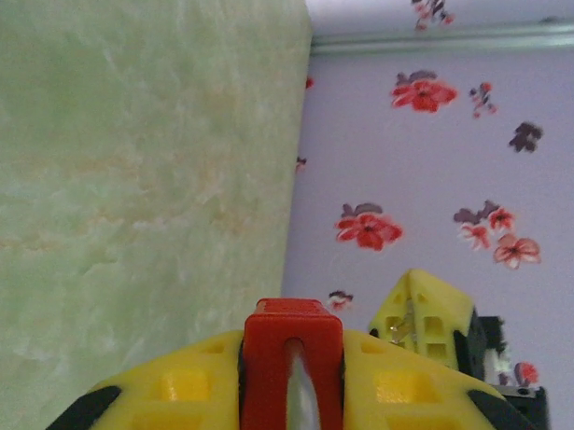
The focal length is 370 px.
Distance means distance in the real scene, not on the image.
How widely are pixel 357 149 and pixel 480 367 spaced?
0.55 m

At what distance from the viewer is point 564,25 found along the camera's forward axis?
618 millimetres

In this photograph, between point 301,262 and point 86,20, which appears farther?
point 301,262

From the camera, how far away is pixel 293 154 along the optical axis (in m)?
0.64

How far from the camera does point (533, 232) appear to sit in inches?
23.65

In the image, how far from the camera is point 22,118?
172 millimetres

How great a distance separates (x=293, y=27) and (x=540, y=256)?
21.55 inches

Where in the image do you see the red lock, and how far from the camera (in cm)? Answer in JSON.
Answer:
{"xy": [289, 348], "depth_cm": 7.5}

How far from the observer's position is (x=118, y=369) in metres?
0.25

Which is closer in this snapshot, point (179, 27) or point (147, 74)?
point (147, 74)

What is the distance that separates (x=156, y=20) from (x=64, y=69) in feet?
0.32

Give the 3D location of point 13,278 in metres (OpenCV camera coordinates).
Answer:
(-0.130, 0.030, 0.173)

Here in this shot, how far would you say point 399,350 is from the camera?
7.9 cm

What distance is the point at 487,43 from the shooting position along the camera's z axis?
658 millimetres

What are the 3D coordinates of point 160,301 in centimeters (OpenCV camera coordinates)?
(-10.0, 6.9, 28.9)

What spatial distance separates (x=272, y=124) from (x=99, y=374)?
0.38m

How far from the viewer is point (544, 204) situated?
0.60 m
